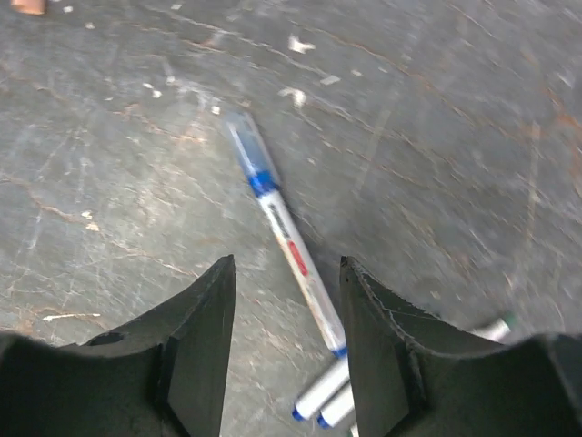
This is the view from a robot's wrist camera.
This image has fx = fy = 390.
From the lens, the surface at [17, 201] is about 21.2 cm away.
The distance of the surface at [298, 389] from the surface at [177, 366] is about 16.2 cm.
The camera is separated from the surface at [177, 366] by 6.9 cm.
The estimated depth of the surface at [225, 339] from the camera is 11.8 cm.
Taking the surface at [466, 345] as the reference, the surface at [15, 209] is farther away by 14.3 cm.
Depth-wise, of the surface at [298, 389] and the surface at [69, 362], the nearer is the surface at [69, 362].
